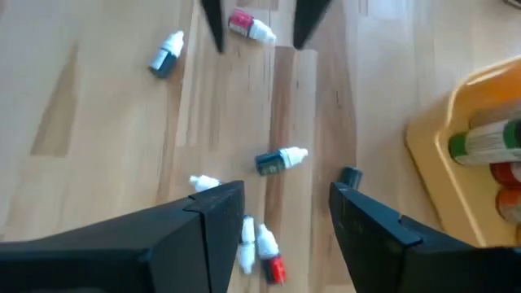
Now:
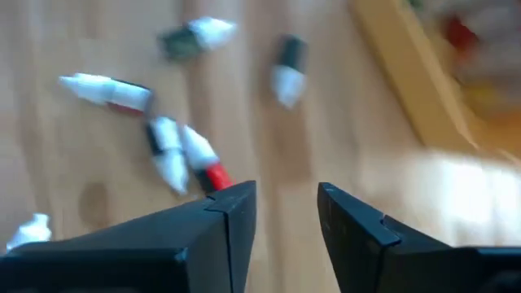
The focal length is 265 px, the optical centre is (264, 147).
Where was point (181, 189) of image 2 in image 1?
[249, 270]
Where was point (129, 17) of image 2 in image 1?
[237, 138]
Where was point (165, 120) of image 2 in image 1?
[247, 216]
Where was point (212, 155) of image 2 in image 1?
[275, 248]
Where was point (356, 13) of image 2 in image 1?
[408, 146]
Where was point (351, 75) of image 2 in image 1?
[398, 197]
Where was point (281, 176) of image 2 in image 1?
[326, 273]
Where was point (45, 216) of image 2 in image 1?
hidden
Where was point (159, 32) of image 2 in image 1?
[254, 149]
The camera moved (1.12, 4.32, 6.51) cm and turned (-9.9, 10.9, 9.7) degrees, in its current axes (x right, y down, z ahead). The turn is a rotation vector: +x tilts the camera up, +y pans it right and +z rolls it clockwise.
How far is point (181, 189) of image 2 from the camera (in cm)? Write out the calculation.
Match in image 1: (249, 270)
Lens distortion: small
Without the rotation = (249, 270) rotated by (9.9, -10.9, -9.7) degrees = (217, 225)
Shift in x = 217 - 181 = 36 px
Pixels from centre = 217 - 264 = -47 px
Depth = (focal length × move right - pixels from centre × move ahead) / shift = (265 × 1.12 - (-47) × 6.51) / 36 = (296.8 - (-305.97)) / 36 = 602.77 / 36 = 16.7 cm
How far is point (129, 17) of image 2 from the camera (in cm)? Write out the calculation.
Match in image 1: (237, 138)
Lens distortion: small
Without the rotation = (237, 138) rotated by (9.9, -10.9, -9.7) degrees = (178, 100)
Shift in y = 100 - 17 = 83 px
Pixels from centre = 100 - 147 = -47 px
Depth = (focal length × move down - pixels from centre × move ahead) / shift = (265 × 4.32 - (-47) × 6.51) / 83 = (1144.8 - (-305.97)) / 83 = 1450.77 / 83 = 17.5 cm
